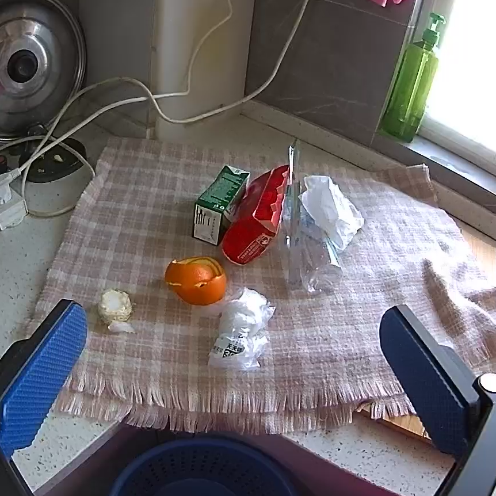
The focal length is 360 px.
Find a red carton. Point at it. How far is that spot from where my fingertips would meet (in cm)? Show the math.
Where the fingertips would meet: pixel (229, 300), depth ≈ 13.1 cm
Red carton: pixel (255, 224), depth ≈ 43.4 cm
Forward = object depth - fingertip depth = 43.4 - 13.1 = 30.3 cm
Right of the fingertips ≈ 3.1 cm
Down from the fingertips ≈ -1.4 cm
Distance = sqrt(forward^2 + right^2 + down^2) = sqrt(30.3^2 + 3.1^2 + (-1.4)^2) = 30.5 cm
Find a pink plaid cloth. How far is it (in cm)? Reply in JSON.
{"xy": [322, 365], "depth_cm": 36.2}
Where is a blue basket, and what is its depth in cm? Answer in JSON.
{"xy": [233, 492], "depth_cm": 48.9}
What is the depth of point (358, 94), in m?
0.694
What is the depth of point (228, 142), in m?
0.752
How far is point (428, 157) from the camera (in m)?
0.666
